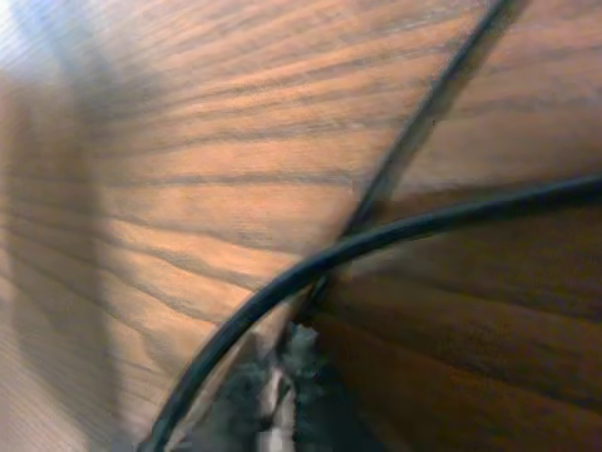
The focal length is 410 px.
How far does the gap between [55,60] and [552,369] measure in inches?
9.11

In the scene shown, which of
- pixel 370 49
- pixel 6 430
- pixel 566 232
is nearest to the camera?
pixel 566 232

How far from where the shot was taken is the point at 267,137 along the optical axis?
10.8 centimetres

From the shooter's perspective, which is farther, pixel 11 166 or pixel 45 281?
pixel 11 166

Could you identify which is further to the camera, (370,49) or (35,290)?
(35,290)

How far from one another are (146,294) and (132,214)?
0.03m

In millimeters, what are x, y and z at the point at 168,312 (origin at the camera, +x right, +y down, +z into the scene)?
(-43, 28, 130)

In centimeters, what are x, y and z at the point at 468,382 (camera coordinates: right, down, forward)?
(3.0, 2.9, 7.7)

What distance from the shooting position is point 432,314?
81mm

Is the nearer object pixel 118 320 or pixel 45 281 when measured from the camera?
pixel 118 320

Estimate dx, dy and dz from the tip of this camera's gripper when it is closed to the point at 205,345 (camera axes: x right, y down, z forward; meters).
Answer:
(-0.021, 0.001, 0.024)

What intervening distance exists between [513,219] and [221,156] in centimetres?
7.8

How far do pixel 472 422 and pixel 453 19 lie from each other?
0.250ft

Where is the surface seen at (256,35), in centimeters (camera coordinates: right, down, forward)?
(-1.3, -5.3, 11.2)

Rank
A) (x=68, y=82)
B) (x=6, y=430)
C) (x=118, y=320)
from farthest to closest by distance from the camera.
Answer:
(x=6, y=430) → (x=68, y=82) → (x=118, y=320)

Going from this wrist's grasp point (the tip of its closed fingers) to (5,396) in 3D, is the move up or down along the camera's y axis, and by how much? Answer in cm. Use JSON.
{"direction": "down", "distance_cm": 6.2}

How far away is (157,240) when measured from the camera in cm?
13.5

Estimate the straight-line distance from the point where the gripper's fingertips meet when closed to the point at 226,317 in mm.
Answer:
25

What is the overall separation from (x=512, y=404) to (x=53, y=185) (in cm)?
20.1

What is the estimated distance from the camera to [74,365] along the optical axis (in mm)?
167

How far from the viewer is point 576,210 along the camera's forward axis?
6.9 centimetres

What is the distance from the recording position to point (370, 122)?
91mm

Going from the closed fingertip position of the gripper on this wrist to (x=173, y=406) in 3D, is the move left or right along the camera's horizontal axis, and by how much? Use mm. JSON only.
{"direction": "left", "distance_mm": 32}

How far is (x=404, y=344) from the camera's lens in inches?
3.32

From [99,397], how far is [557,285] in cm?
15.8

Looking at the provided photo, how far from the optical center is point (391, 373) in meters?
0.09

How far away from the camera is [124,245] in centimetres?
14.7
